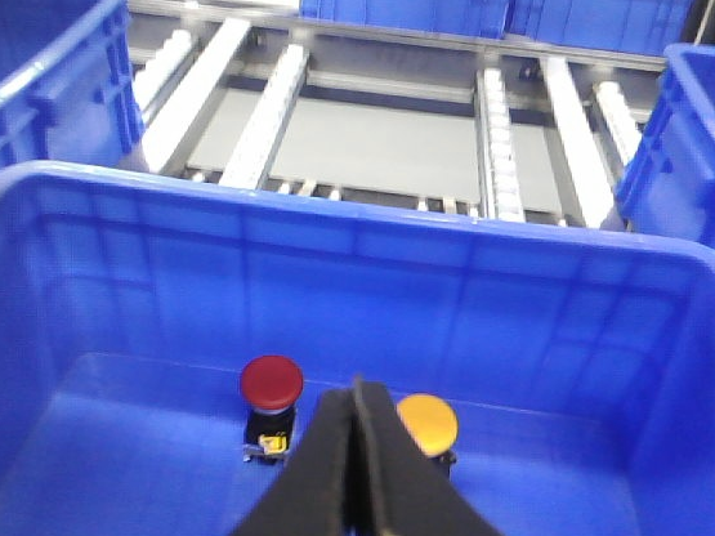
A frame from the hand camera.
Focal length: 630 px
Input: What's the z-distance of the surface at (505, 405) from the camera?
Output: 17.7 in
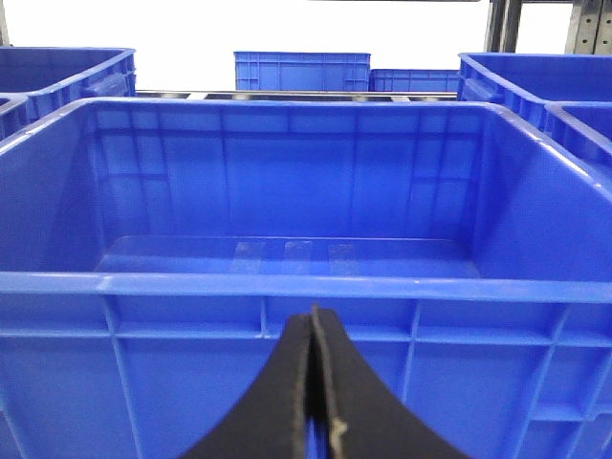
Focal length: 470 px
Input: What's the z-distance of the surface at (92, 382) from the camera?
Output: 9.0 in
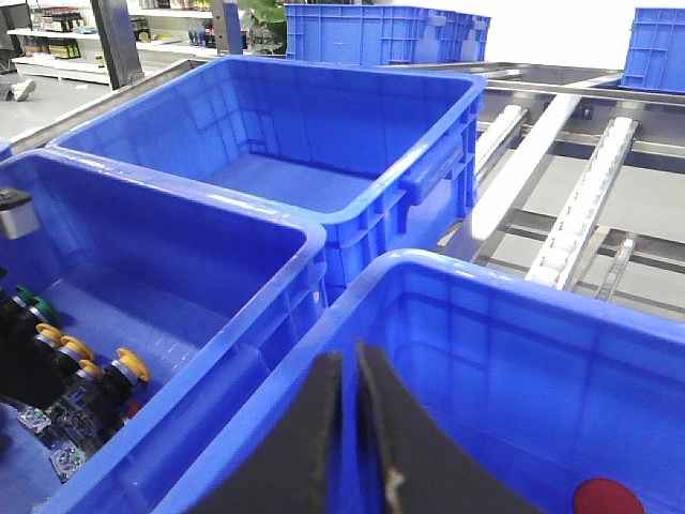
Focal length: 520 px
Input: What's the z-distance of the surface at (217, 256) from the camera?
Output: 19.3 in
